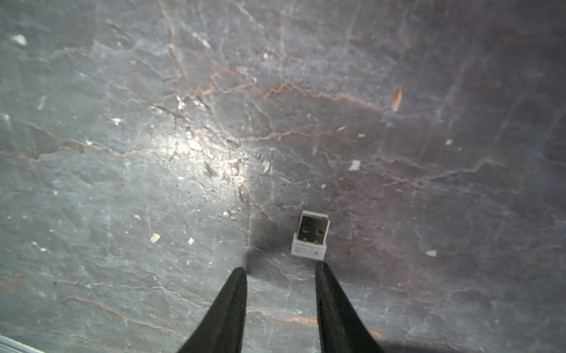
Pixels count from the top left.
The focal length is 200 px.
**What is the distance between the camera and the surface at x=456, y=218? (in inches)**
That's 3.1 in.

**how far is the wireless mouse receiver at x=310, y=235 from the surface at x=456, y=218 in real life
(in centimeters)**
5.9 cm or so.

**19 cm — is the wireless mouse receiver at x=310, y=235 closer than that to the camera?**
Yes.

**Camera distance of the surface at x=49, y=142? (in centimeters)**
8.7 cm.

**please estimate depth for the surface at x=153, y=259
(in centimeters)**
Roughly 10.6 cm from the viewpoint.

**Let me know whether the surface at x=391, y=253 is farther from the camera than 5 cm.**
Yes.

